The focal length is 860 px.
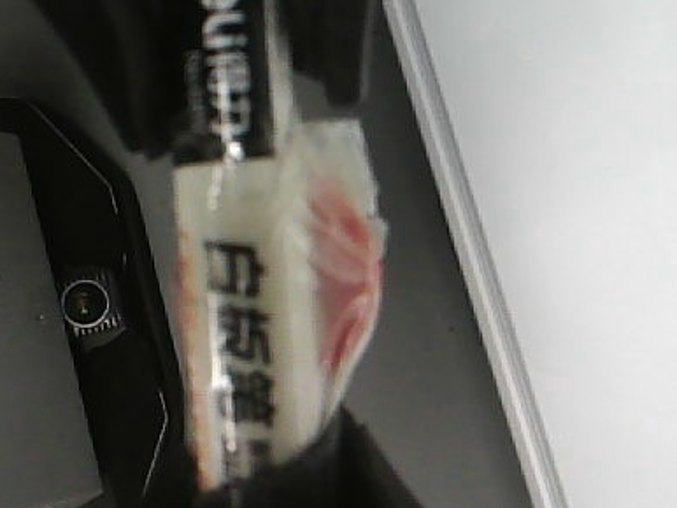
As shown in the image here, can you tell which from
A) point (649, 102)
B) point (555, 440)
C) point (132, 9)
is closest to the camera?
point (132, 9)

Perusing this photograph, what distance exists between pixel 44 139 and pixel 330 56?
892mm

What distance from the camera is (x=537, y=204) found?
378 millimetres

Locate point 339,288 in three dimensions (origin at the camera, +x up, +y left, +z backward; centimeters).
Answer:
(-0.4, 0.0, -11.2)

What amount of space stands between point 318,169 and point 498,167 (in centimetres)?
29.1

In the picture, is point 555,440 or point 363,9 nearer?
point 363,9

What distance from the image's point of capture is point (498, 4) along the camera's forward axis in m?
0.38

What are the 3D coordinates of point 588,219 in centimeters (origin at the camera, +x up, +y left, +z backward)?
(1.4, -10.0, -36.0)

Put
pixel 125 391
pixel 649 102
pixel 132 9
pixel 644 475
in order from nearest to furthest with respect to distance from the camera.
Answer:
pixel 132 9
pixel 649 102
pixel 644 475
pixel 125 391

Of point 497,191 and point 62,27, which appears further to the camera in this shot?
point 497,191

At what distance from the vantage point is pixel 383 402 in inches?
41.84

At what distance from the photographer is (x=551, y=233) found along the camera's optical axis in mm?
374

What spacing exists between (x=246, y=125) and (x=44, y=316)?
76.1 centimetres

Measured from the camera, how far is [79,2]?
94 mm

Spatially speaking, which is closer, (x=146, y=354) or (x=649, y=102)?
(x=649, y=102)

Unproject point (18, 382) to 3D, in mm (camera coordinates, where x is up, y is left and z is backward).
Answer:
(-111, 274, -719)

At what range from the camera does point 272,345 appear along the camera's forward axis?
10.3 cm

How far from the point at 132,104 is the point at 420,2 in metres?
0.33

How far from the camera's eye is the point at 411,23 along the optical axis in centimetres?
41.4

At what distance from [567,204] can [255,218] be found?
0.935 ft

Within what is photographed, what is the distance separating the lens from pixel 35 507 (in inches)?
27.41

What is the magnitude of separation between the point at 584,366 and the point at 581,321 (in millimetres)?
19

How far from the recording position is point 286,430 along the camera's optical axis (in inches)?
4.02
